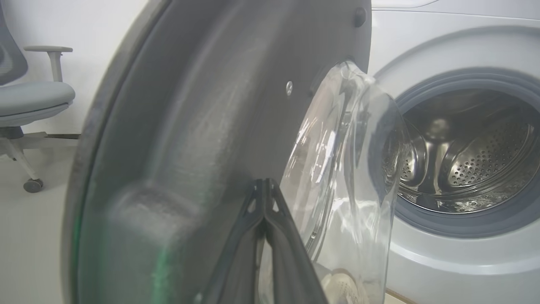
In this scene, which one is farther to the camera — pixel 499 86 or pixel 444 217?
pixel 444 217

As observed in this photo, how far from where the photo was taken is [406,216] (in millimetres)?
456

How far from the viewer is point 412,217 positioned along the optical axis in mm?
451

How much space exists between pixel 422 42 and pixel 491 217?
13.85 inches

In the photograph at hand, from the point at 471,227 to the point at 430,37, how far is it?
1.215 feet

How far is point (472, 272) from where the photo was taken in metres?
0.400

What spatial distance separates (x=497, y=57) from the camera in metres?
0.300

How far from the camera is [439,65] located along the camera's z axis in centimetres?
34.4

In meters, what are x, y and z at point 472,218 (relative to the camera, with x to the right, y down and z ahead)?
(0.403, 0.142, 0.397)

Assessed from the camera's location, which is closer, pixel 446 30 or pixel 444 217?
pixel 446 30

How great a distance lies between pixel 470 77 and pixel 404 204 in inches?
11.01

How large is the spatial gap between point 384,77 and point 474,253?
0.404 meters

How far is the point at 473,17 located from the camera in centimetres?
30.6

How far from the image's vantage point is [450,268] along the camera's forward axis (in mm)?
424

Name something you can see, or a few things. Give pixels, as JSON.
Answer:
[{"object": "grey office chair", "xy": [33, 97]}]

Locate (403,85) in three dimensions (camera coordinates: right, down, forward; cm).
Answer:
(24.7, -11.3, 38.2)

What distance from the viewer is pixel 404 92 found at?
0.384 metres
